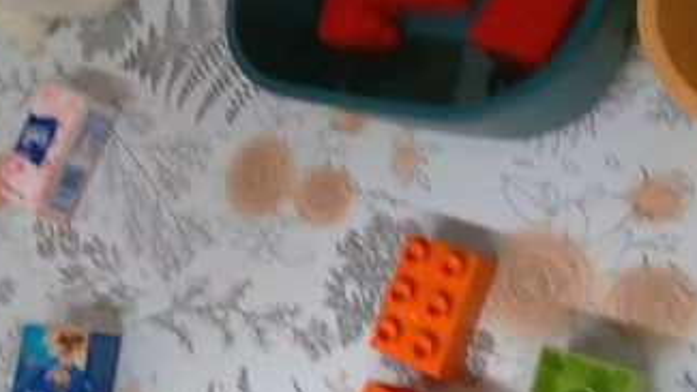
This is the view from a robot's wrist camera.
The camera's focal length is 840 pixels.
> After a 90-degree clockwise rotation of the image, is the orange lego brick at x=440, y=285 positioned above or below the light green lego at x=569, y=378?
above
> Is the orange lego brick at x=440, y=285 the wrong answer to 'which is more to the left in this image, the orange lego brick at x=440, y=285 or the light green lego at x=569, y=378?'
no
